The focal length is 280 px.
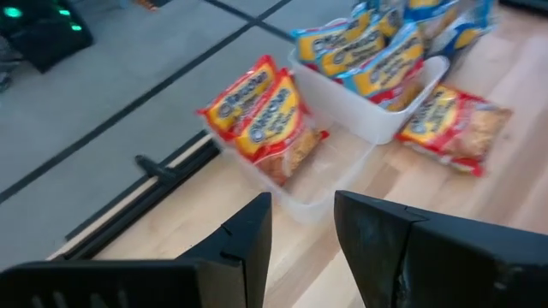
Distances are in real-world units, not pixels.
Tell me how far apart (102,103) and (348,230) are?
2.003 m

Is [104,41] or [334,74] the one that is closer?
[334,74]

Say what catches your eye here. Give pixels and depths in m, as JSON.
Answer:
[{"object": "white bin", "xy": [360, 106], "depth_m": 0.371}]

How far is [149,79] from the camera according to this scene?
1.793 metres

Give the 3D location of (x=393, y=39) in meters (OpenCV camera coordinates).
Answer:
(0.162, -0.163, 0.381)

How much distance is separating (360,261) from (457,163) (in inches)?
14.03

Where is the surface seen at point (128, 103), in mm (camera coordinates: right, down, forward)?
(-911, -327, 1688)

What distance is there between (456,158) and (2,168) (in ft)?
6.868

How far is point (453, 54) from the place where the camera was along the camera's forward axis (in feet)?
1.332

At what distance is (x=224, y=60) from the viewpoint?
5.966 ft

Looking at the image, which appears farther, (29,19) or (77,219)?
(29,19)

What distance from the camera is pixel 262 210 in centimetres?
8.5

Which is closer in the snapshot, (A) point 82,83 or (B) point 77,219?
(B) point 77,219

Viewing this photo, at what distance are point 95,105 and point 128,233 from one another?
168.5 centimetres

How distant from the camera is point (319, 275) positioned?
32.3cm

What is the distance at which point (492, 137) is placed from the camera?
0.370 meters

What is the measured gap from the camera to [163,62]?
1.871 m

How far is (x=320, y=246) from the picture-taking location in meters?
0.341
